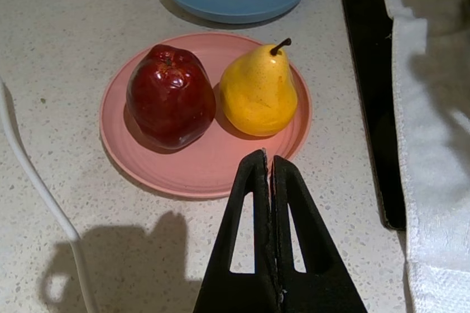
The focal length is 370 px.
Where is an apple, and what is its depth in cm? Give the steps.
Pixel: (169, 91)
Edges: (145, 55), (196, 139)
Size in pixels = sqrt((196 - 145)**2 + (139 - 55)**2) = 98 px
Real size ~ 7.5 cm
Distance from the camera = focal length * real size / size in pixels = 370 * 7.5 / 98 = 28.3 cm
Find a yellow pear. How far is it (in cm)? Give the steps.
Pixel: (259, 96)
Edges: (253, 49), (263, 135)
Size in pixels = sqrt((263 - 253)**2 + (135 - 49)**2) = 87 px
Real size ~ 7.1 cm
Distance from the camera = focal length * real size / size in pixels = 370 * 7.1 / 87 = 30.2 cm
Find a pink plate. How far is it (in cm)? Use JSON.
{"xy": [192, 172], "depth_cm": 31.6}
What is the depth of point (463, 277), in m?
0.278
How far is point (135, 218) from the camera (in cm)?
30.0
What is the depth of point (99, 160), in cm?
32.6
